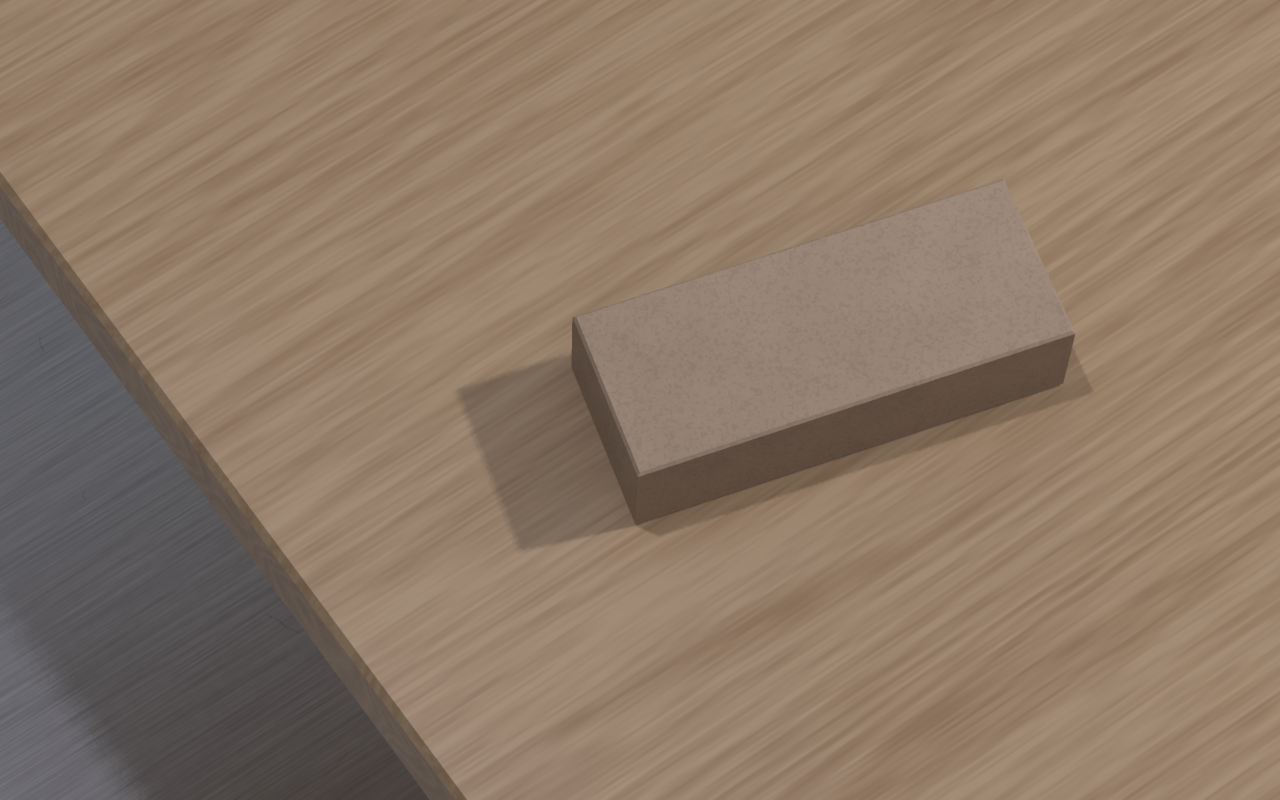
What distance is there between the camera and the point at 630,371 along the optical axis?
1127mm

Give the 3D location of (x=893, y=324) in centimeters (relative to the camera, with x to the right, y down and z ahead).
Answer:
(6.5, -1.9, 113.4)

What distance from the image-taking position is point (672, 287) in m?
1.138

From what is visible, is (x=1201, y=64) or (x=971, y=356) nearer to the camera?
(x=971, y=356)

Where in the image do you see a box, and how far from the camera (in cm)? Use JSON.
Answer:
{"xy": [820, 350], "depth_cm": 113.1}

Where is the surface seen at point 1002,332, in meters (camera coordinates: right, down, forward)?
(0.093, -0.017, 1.134)

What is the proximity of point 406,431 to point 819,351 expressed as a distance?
0.362 ft

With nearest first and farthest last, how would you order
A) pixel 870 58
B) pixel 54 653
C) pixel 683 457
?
pixel 683 457 < pixel 870 58 < pixel 54 653

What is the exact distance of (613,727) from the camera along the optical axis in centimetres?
111.7

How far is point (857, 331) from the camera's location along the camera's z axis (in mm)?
1133

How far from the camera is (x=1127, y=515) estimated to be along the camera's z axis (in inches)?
45.11

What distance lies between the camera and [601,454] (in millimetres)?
1150

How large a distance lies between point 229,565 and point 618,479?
33.08 inches

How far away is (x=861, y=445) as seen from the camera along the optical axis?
1149mm

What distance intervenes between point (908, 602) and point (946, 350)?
6.5 centimetres

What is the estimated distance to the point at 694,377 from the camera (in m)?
1.126

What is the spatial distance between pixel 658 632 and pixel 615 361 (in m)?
0.070

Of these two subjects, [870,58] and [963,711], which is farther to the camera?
[870,58]
